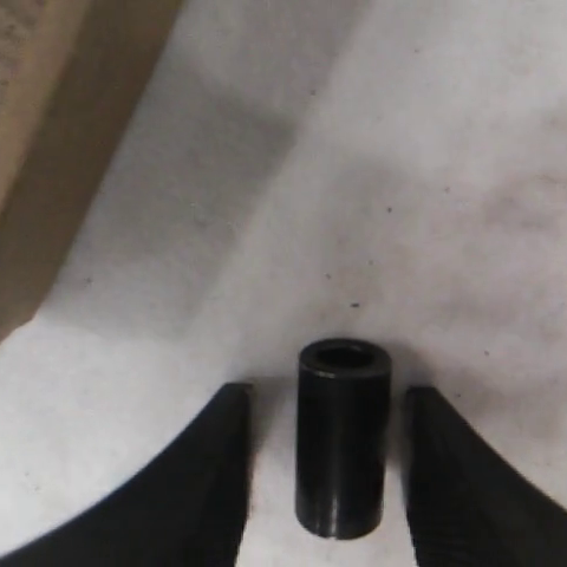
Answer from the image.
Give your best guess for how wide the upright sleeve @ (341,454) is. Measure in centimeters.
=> Somewhere near 1.6 centimeters.
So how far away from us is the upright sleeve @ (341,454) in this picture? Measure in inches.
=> The camera is 4.2 inches from the upright sleeve @ (341,454).
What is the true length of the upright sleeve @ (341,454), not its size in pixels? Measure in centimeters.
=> That's around 3.7 centimeters.
